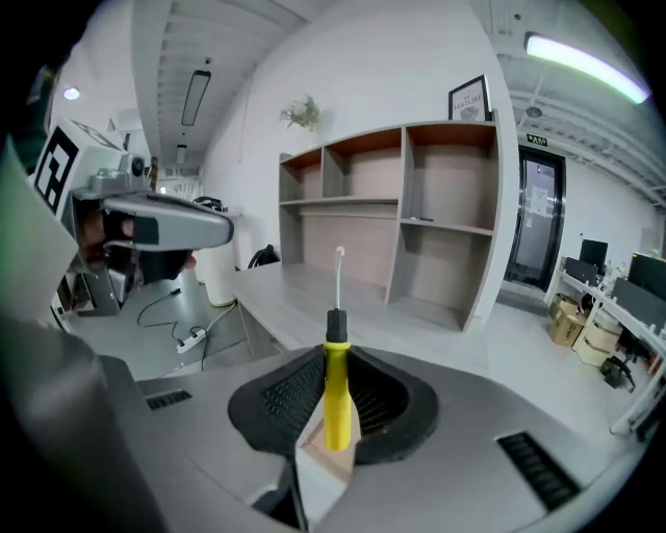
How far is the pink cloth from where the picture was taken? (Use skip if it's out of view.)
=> skip
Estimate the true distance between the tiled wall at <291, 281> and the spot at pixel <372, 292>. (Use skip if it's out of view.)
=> skip
Give the pixel coordinates of a screwdriver. (Use skip if it's out of view.)
=> <335, 390>
Quick one: depth of the spot at pixel <333, 221>?
=> around 0.750 meters
What distance separates the spot at pixel <229, 334> from the camera?
=> around 0.849 meters
